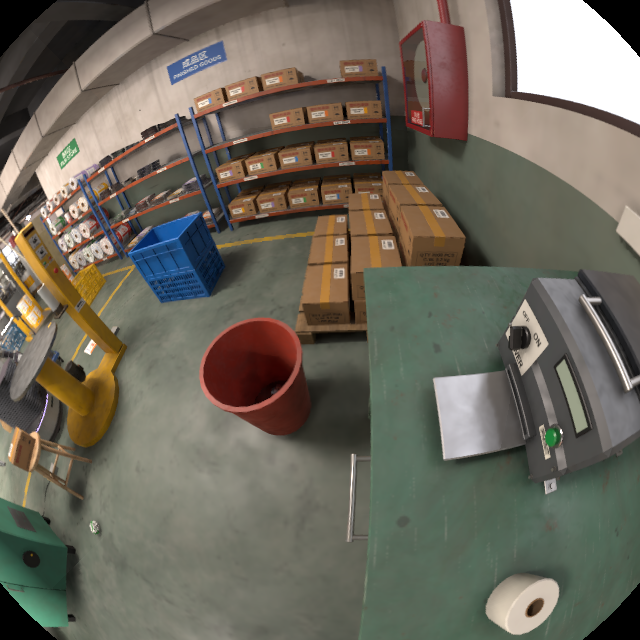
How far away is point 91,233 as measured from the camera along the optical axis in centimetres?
274.5

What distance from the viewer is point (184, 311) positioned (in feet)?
6.212

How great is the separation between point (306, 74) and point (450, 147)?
6.146 ft

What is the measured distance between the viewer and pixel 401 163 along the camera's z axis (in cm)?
251.5

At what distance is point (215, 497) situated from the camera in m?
0.936

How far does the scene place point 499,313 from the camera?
0.404 m

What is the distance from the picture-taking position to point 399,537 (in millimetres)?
210

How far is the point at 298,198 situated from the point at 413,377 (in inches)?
99.98

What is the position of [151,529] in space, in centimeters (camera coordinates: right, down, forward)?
(-91.3, 113.5, 78.4)

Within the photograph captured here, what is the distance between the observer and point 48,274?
94.5 centimetres

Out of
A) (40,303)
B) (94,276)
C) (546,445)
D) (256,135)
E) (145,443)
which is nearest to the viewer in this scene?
(546,445)

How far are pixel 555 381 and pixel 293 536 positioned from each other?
1132 mm

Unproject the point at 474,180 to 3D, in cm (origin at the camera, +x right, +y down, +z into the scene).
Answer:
(88.8, -80.2, 108.5)

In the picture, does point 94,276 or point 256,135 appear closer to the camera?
point 256,135

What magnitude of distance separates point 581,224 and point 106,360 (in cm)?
297.4

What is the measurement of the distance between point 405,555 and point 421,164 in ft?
8.938

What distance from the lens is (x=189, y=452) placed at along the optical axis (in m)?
1.106

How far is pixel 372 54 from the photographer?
4.973 ft

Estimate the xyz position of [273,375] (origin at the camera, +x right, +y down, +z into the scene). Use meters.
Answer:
(-0.249, 0.297, 1.298)

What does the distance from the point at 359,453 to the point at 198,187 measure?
2992mm

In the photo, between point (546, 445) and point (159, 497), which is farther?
point (159, 497)

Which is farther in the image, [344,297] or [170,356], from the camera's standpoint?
[170,356]

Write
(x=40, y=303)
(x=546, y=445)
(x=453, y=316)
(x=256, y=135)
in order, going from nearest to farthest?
(x=546, y=445) → (x=453, y=316) → (x=256, y=135) → (x=40, y=303)
